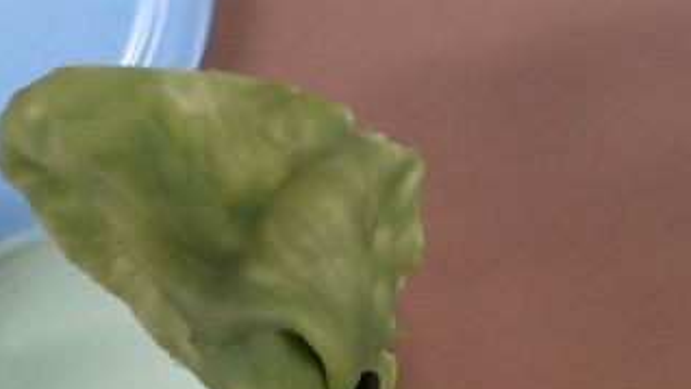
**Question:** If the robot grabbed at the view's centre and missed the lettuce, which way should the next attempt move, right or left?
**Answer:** left

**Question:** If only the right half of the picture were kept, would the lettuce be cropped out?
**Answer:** yes

